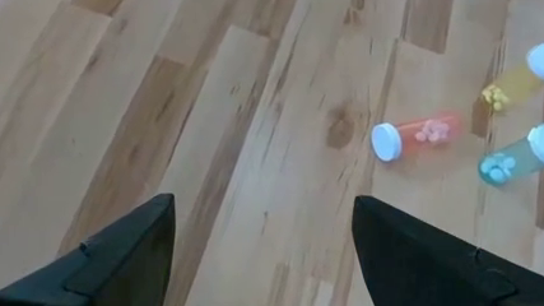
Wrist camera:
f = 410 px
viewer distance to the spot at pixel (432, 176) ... 32cm
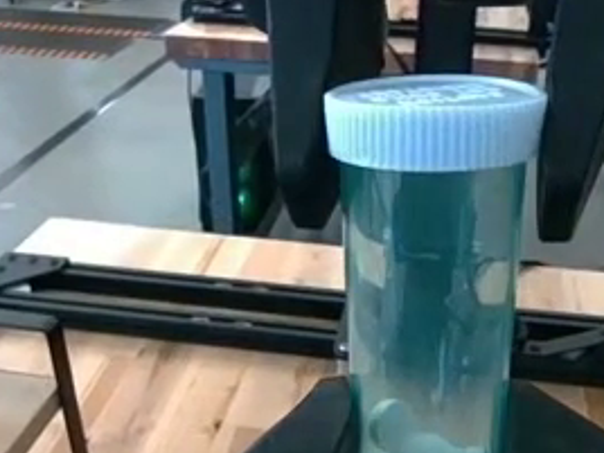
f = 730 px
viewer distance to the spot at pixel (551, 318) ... 60cm
